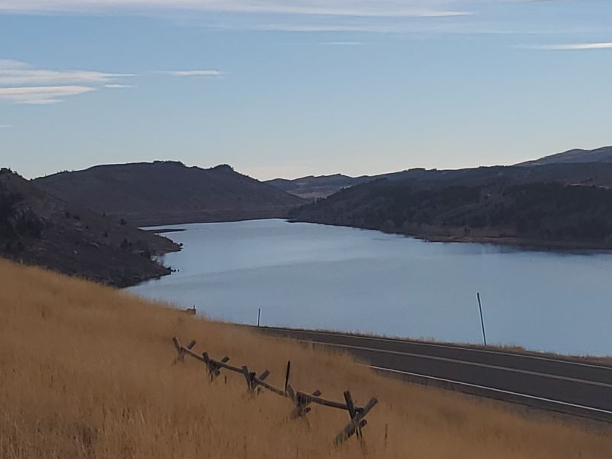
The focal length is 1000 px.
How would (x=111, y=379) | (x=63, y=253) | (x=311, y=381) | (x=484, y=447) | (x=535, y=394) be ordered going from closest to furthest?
1. (x=111, y=379)
2. (x=484, y=447)
3. (x=311, y=381)
4. (x=535, y=394)
5. (x=63, y=253)

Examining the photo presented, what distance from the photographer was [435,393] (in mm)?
20093

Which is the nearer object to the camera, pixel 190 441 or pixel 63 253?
pixel 190 441

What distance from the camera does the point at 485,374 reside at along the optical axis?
2613cm

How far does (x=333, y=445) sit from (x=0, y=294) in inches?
436

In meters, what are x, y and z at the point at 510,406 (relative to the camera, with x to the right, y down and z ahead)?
(4.40, 3.80, 21.30)

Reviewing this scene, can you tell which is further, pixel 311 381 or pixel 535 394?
pixel 535 394

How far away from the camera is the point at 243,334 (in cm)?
2334

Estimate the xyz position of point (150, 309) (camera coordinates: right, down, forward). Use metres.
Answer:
(-3.57, 1.85, 23.30)

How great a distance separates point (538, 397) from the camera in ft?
73.9

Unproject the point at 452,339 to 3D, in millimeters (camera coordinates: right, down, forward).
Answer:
(7165, 5386, 48605)

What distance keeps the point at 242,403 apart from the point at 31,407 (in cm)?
252

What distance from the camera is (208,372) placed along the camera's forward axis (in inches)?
502

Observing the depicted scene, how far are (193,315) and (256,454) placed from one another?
18.3 m

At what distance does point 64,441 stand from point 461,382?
61.1 ft

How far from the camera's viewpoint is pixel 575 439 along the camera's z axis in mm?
15587

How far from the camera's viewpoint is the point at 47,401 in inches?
316

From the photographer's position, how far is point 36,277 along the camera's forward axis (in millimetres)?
24918

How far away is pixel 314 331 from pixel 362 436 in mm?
29599

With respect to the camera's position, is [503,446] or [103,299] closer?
[503,446]

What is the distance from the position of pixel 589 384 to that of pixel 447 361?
204 inches

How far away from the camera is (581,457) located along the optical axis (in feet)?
44.5

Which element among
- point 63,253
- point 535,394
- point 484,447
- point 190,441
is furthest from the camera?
point 63,253
